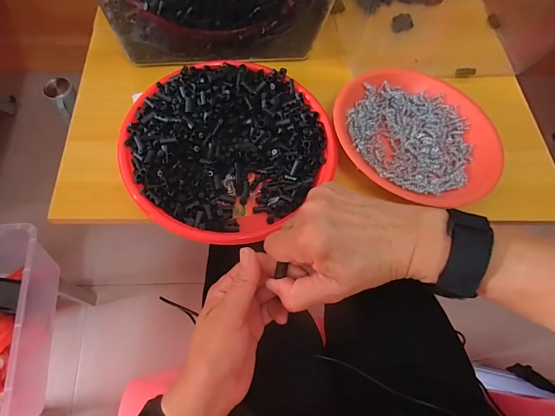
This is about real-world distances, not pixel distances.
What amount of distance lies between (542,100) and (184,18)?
1.441 meters

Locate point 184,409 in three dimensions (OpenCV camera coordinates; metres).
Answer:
(-0.068, 0.146, 0.241)

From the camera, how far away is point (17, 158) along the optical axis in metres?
0.914

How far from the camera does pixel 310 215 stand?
24.0 cm

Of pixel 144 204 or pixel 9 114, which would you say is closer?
pixel 144 204

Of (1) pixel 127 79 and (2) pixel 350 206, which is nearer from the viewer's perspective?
(2) pixel 350 206

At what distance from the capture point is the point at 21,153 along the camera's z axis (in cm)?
92.1

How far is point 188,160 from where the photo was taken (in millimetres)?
367

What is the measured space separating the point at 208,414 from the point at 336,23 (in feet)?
1.732

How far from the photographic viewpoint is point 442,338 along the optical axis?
1.537 ft

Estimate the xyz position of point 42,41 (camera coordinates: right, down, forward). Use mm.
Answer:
(-711, -506, 962)

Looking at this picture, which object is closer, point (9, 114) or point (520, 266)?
point (520, 266)

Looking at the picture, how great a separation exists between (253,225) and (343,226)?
0.483 ft

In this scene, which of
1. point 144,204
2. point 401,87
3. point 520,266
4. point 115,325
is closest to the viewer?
point 520,266

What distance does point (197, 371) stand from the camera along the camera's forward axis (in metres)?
0.239

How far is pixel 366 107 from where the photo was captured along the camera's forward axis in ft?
1.426

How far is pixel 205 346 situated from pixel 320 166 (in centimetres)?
23.3

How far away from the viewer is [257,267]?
0.267 m

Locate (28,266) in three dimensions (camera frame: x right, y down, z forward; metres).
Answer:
(-0.363, 0.086, 0.460)

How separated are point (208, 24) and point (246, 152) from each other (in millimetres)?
168

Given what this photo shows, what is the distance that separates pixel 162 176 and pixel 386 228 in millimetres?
225

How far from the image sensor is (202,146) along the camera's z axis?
0.376 m

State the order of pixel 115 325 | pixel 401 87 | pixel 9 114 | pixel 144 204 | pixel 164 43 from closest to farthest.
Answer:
pixel 144 204, pixel 164 43, pixel 401 87, pixel 115 325, pixel 9 114
